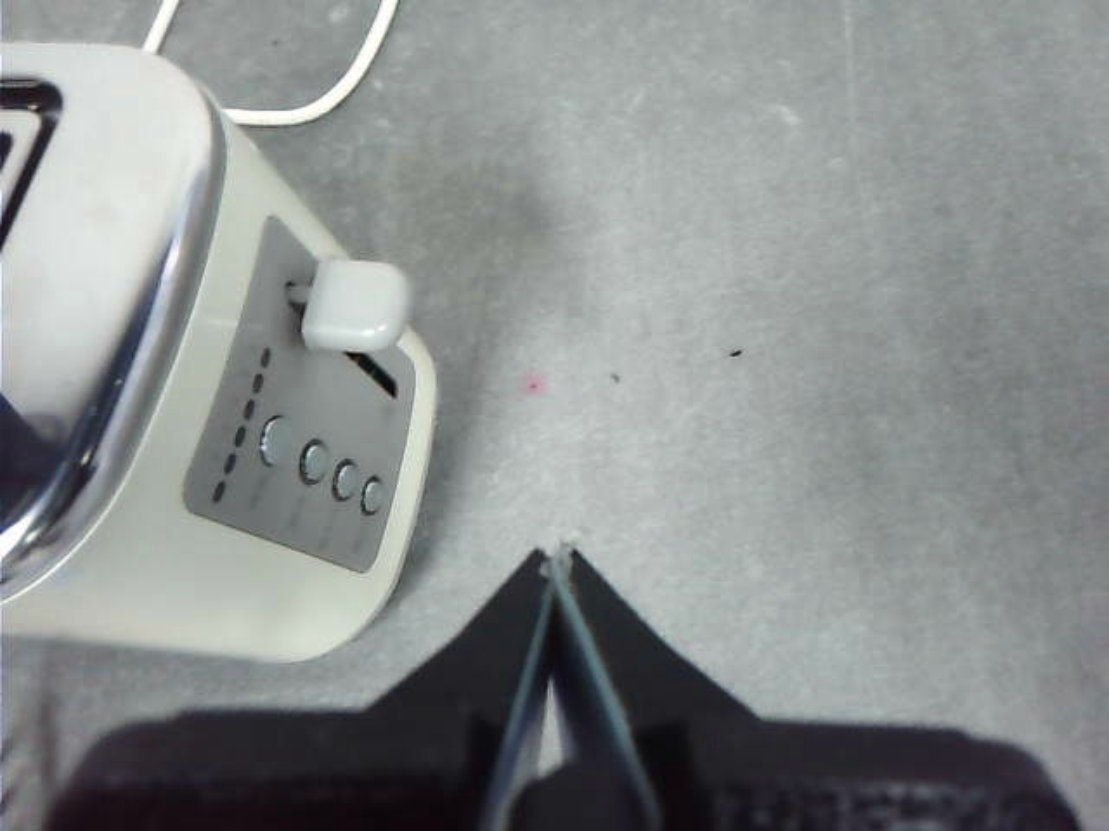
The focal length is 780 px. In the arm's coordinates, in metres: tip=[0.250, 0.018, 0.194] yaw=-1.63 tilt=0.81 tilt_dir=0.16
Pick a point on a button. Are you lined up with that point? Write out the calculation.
Button: pixel (314, 461)
Going straight down, the gripper lands at: (666, 672)
Error right in the image ≈ -0.096 m
Error up in the image ≈ 0.051 m
Image right, in the arm's axes = (cos(yaw), sin(yaw)) = (cos(-1.63), sin(-1.63)) = (-0.059, -0.998)
Image up, in the arm's axes = (-sin(yaw), cos(yaw)) = (0.998, -0.059)
Move = error right × image right + error up × image up = -0.096 × (-0.059, -0.998) + 0.051 × (0.998, -0.059) = (0.057, 0.093) m
Target = tip + move = (0.250, 0.018) + (0.057, 0.093) = (0.307, 0.111) m
Length of the move = √(0.057² + 0.093²) = 0.109 m
Lined up (within 0.02 m)? 0.109 ≥ 0.02, so no
